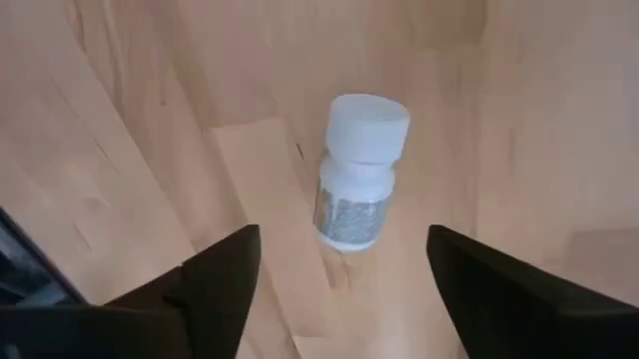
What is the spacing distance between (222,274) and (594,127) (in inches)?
6.37

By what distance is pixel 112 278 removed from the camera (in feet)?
0.91

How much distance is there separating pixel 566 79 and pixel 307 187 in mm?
128

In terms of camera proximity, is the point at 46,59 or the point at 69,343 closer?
the point at 69,343

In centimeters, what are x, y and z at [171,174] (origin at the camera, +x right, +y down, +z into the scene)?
(-8.9, -0.5, 19.8)

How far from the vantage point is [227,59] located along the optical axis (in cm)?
15.3

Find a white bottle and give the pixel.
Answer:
(358,174)

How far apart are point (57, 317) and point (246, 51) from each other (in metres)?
0.14

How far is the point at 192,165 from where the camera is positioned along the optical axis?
0.19m

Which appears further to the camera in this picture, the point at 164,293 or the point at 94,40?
the point at 94,40

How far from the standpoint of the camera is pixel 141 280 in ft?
0.88

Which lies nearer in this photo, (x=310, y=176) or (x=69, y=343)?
(x=69, y=343)

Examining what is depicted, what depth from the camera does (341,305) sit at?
0.778ft

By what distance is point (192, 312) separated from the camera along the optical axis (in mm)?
60

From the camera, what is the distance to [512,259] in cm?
7.7

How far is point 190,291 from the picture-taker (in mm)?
62

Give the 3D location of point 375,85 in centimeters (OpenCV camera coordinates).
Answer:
(2.7, -4.4, 14.6)

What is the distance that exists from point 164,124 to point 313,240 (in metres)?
0.11
